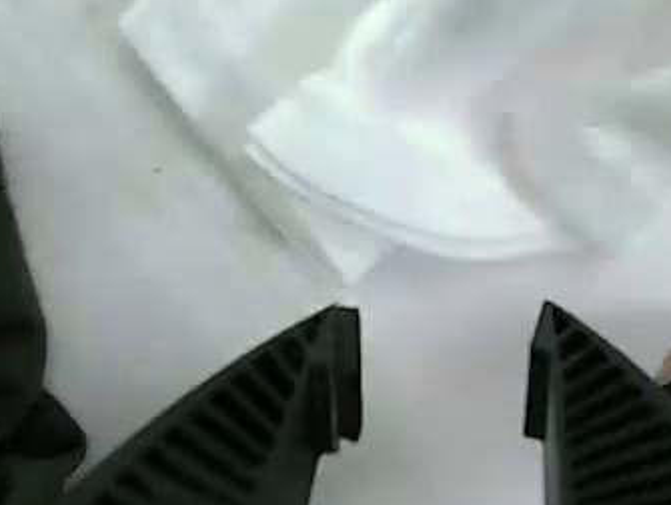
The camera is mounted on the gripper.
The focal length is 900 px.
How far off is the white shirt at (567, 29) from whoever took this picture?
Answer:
around 7.4 in
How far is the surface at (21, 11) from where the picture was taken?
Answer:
around 7.5 in
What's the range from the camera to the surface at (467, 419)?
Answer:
around 9.5 in
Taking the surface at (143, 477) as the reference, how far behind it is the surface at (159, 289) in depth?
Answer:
around 5.0 in
